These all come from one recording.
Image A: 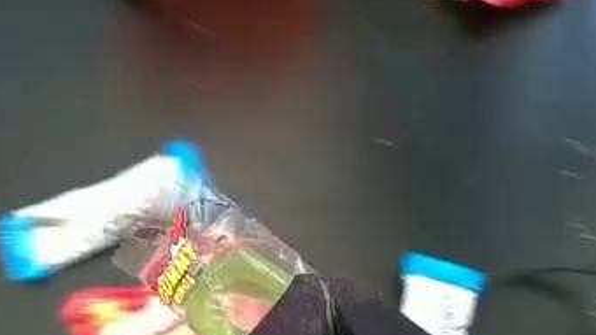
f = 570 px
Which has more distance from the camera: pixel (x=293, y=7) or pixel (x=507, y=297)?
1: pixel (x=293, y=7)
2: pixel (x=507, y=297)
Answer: 1
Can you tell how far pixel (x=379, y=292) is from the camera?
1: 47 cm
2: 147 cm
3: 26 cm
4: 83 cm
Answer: 3
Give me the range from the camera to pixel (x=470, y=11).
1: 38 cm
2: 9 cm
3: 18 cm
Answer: 1
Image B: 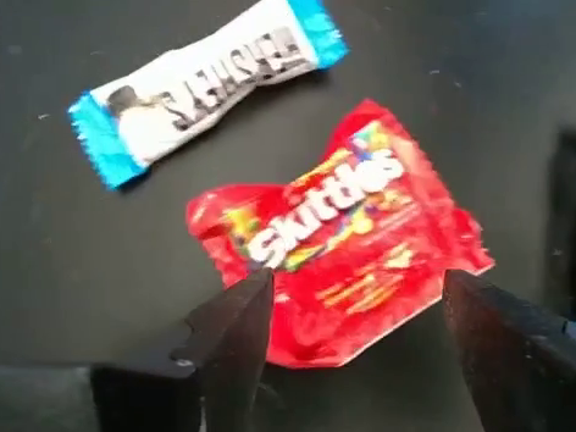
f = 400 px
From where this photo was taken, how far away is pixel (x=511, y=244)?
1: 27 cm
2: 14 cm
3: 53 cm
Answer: 2
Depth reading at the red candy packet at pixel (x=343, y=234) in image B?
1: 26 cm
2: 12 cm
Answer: 2
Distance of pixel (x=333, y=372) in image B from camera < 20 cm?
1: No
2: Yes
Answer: 2
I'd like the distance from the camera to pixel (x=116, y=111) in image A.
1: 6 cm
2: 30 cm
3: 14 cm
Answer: 2
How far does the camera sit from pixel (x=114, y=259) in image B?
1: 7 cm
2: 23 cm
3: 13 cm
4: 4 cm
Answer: 3
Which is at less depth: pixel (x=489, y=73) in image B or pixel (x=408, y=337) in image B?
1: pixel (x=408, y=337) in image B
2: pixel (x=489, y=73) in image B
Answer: 1
